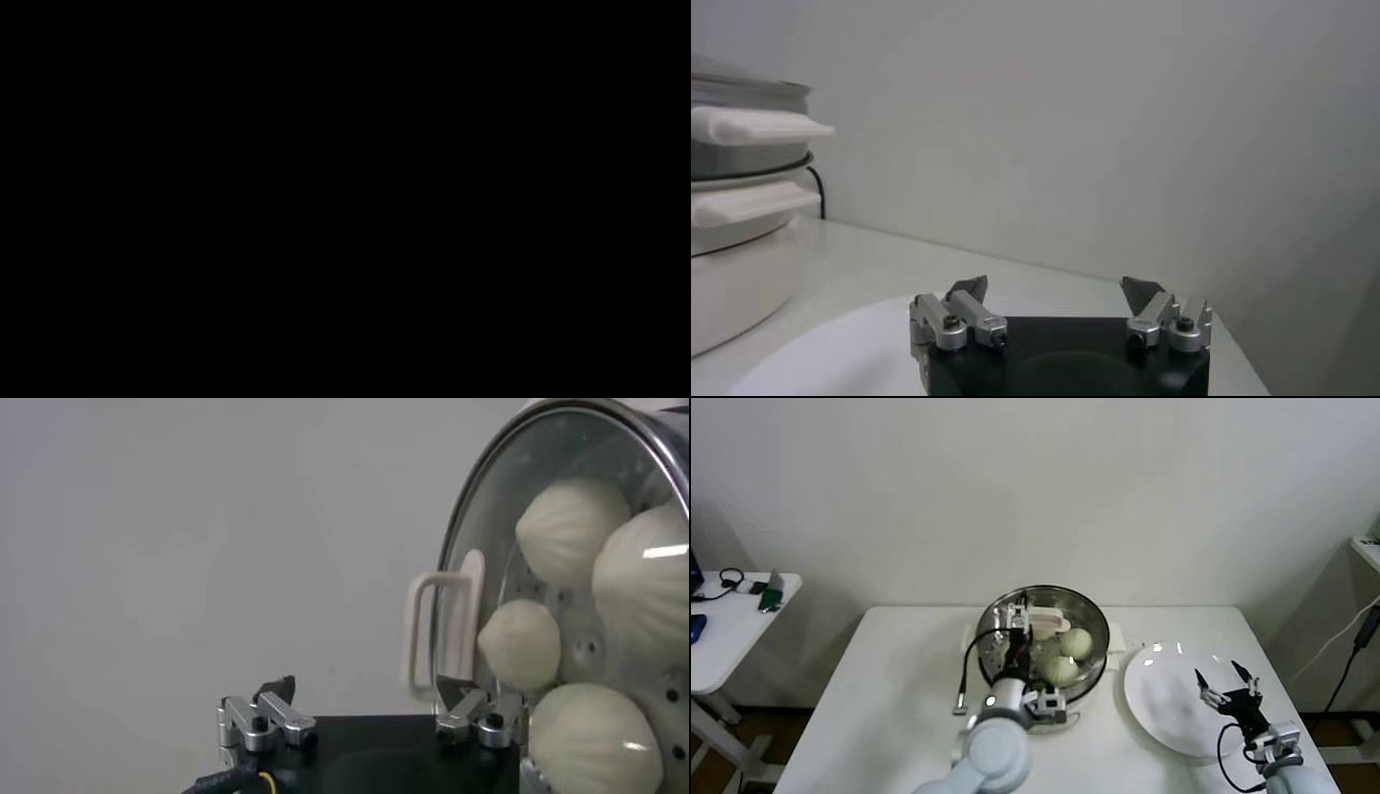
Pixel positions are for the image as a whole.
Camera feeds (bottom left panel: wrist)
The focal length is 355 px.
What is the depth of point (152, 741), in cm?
51.2
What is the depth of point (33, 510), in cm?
51.4
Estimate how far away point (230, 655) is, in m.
0.52
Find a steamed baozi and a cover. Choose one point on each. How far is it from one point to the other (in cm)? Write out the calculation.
Steamed baozi: at (570, 527), depth ≈ 22.8 cm
Cover: at (560, 461), depth ≈ 24.7 cm
Difference across the image ≈ 5.0 cm
Depth difference = 24.7 - 22.8 = 1.9 cm
Total distance = √(difference across the image² + depth difference²) = √(5.0² + 1.9²) = 5.3 cm
